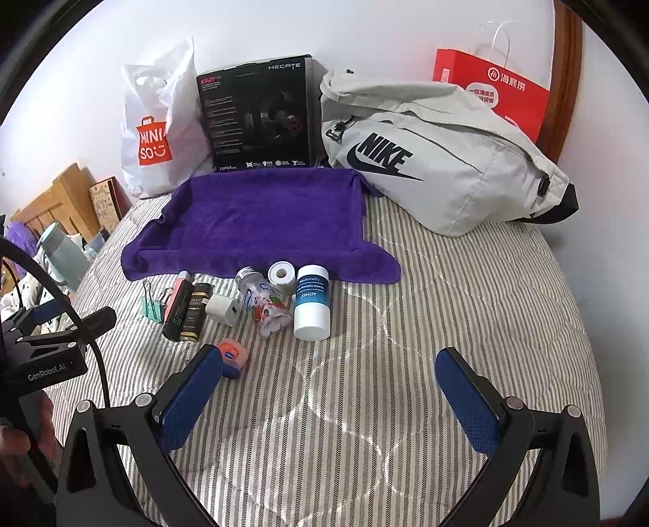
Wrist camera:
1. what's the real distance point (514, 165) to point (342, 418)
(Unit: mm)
342 millimetres or so.
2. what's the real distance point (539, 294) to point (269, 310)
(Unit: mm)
374 millimetres or so.
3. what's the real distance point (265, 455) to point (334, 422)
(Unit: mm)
70 millimetres or so.
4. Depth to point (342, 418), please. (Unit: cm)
I'd say 19.9 centimetres.
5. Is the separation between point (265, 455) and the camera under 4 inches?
no
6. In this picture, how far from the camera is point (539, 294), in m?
I'd estimate 0.275 metres.
